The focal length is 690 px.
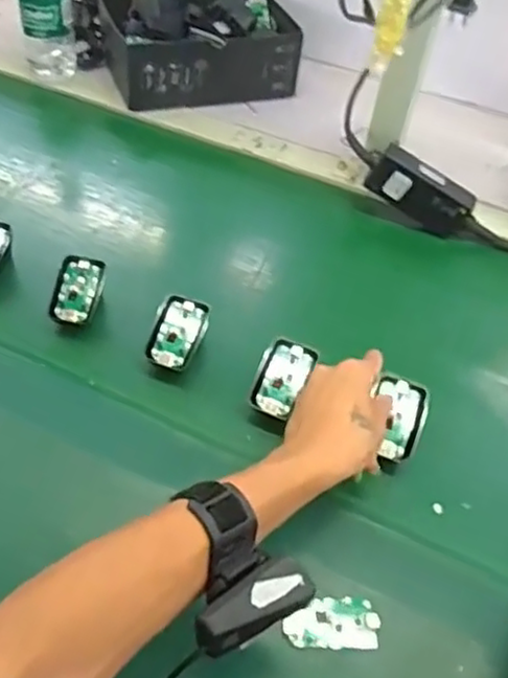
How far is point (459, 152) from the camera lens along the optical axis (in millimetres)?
886

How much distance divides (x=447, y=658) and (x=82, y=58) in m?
0.859

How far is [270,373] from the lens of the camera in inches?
23.54

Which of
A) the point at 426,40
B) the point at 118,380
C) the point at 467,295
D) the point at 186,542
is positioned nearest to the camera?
the point at 186,542

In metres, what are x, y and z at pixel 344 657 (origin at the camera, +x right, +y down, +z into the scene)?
(0.062, 0.221, 0.493)

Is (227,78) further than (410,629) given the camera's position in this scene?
Yes

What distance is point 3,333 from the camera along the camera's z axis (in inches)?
26.48

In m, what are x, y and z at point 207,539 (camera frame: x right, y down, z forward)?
(-0.027, 0.114, 0.399)

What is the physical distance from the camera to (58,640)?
0.327m

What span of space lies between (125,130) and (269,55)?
0.834ft

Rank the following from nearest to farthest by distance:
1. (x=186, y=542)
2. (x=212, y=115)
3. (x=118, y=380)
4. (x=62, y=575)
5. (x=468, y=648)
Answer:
1. (x=62, y=575)
2. (x=186, y=542)
3. (x=468, y=648)
4. (x=118, y=380)
5. (x=212, y=115)

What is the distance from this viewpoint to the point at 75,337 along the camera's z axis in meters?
0.643

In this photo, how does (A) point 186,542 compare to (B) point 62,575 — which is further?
(A) point 186,542

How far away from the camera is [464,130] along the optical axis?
88.5cm

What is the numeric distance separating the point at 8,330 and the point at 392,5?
48.8 centimetres

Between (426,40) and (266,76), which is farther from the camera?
(266,76)

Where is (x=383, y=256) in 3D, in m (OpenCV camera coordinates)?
(0.156, -0.101, 0.850)

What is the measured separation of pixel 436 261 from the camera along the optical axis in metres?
0.823

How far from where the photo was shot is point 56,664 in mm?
328

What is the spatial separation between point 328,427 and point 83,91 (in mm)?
676

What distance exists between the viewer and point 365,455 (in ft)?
1.635

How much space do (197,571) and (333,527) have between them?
18.0 centimetres

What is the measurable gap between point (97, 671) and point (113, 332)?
0.367 m
